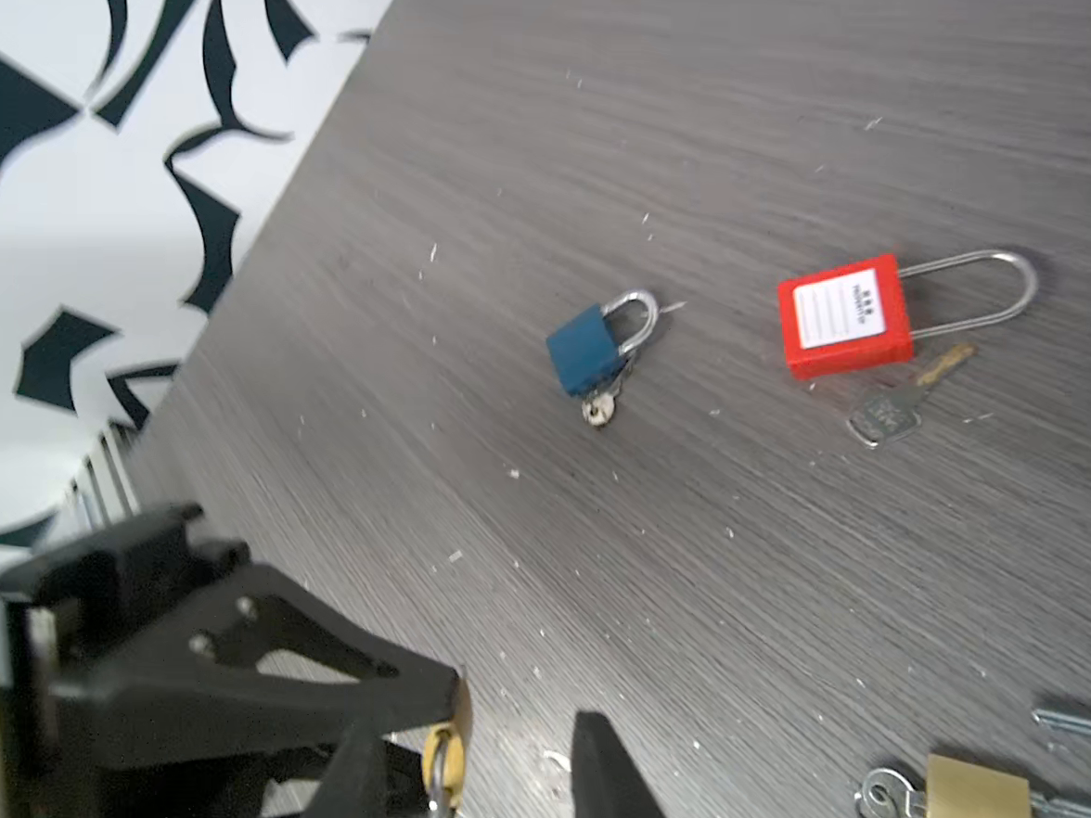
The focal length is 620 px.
Splitting the image with a vertical line between the blue padlock at pixel <587, 353> and the red padlock at pixel <847, 326>, is the red padlock at pixel <847, 326> in the left or right part?
Answer:
right
From the camera's view, which side of the red padlock at pixel <847, 326> should I push, right or left, to slide it away from the blue padlock at pixel <587, 353>?
Answer:
left
